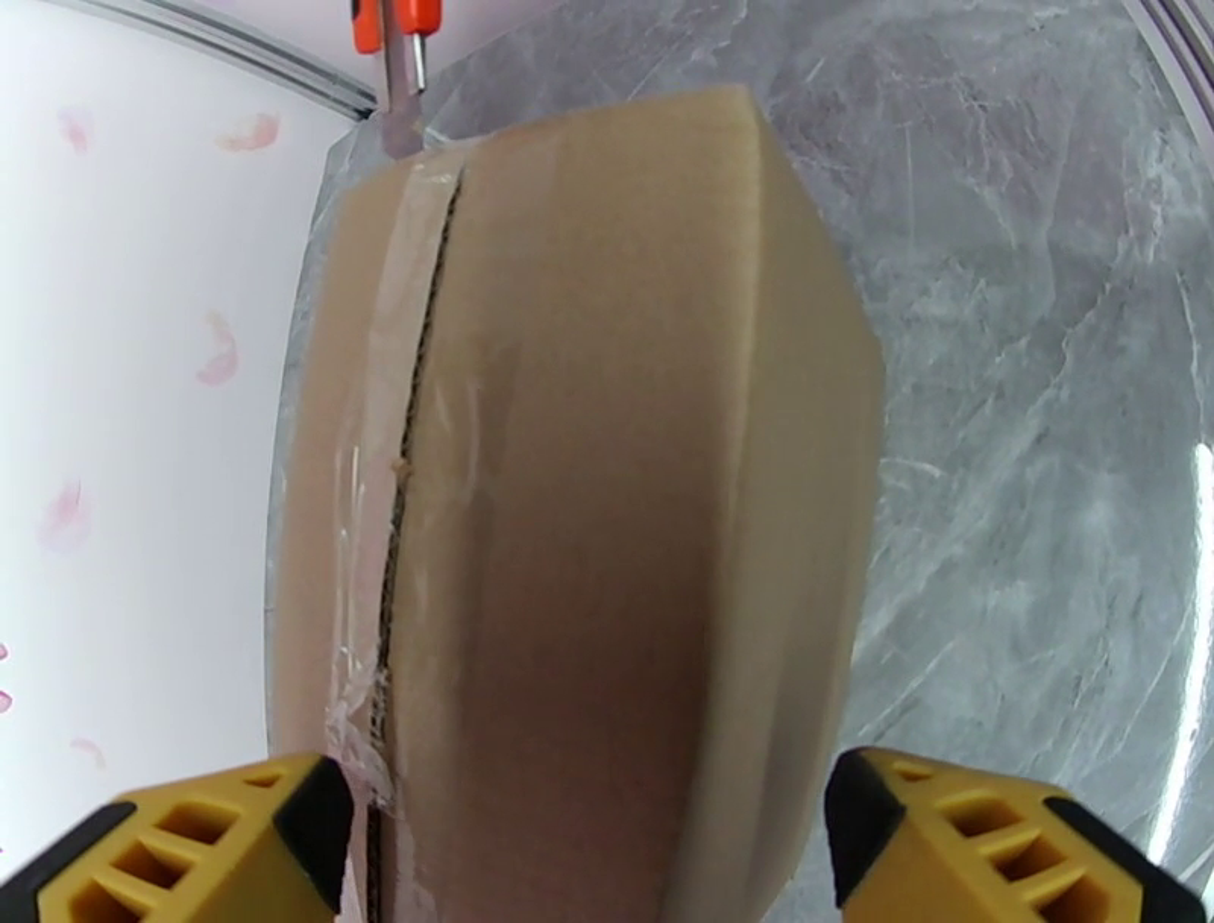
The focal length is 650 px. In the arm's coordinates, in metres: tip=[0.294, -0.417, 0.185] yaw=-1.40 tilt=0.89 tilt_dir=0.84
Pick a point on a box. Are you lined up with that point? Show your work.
Box: at (583, 478)
Spot straight below the gripper: (609, 788)
Gap right in the picture ≈ 0.001 m
Gap up in the picture ≈ 0.048 m
Picture right, in the arm's axes = (cos(yaw), sin(yaw)) = (cos(-1.40), sin(-1.40)) = (0.170, -0.985)
Picture up, in the arm's axes = (-sin(yaw), cos(yaw)) = (0.985, 0.170)
Move = gap right × picture right + gap up × picture up = 0.001 × (0.170, -0.985) + 0.048 × (0.985, 0.170) = (0.047, 0.007) m
New position = tip + move = (0.294, -0.417) + (0.047, 0.007) = (0.341, -0.410) m
Distance to move = √(0.047² + 0.007²) = 0.048 m
Lined up (within 0.02 m)? 0.048 ≥ 0.02, so no
